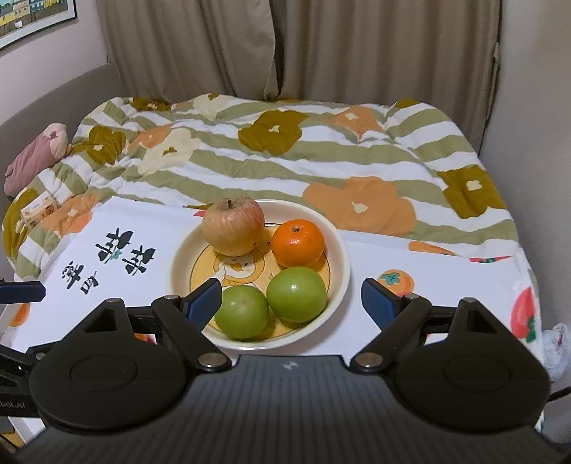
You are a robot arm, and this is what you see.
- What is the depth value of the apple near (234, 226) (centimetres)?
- 28.0cm
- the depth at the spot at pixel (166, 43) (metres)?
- 1.143m
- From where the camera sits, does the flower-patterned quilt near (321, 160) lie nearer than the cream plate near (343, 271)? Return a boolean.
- false
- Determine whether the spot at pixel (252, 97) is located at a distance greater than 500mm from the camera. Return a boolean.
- true
